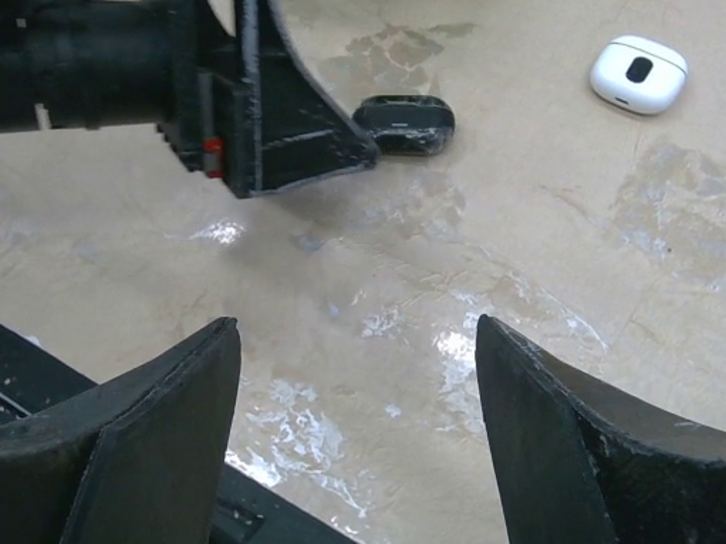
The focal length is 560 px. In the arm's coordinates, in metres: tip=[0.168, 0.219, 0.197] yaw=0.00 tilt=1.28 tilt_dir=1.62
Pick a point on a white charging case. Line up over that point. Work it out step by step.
White charging case: pixel (638, 75)
Going straight down, the gripper lands at: (414, 417)
Error right in the picture ≈ 0.149 m
Error up in the picture ≈ 0.196 m
Picture right, in the arm's axes = (cos(yaw), sin(yaw)) = (cos(0.00), sin(0.00)) = (1.000, 0.000)
Picture up, in the arm's axes = (-sin(yaw), cos(yaw)) = (0.000, 1.000)
Move = error right · picture right + error up · picture up = 0.149 · (1.000, 0.000) + 0.196 · (0.000, 1.000) = (0.149, 0.196) m
Goal = tip + move = (0.168, 0.219) + (0.149, 0.196) = (0.317, 0.415) m
Distance to move = √(0.149² + 0.196²) = 0.246 m
Lined up already (within 0.02 m)? 0.246 ≥ 0.02, so no
